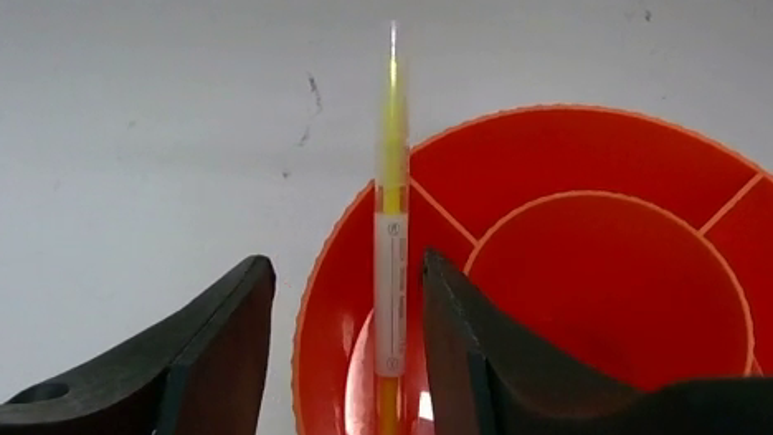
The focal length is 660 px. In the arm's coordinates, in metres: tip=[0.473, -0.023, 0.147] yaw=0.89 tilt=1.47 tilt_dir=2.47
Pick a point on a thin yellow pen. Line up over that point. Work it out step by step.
Thin yellow pen: pixel (390, 229)
Where the gripper would land: (371, 344)
Gap right in the image ≈ 0.008 m
Gap up in the image ≈ 0.027 m
Image right, in the arm's axes = (cos(yaw), sin(yaw)) = (cos(0.89), sin(0.89)) = (0.629, 0.777)
Image up, in the arm's axes = (-sin(yaw), cos(yaw)) = (-0.777, 0.629)
Move = gap right · image right + gap up · image up = 0.008 · (0.629, 0.777) + 0.027 · (-0.777, 0.629) = (-0.016, 0.023) m
New position = tip + move = (0.473, -0.023) + (-0.016, 0.023) = (0.457, 0.000) m
Distance to move = √((-0.016)² + 0.023²) = 0.028 m
Already lined up (within 0.02 m)? 0.028 ≥ 0.02, so no
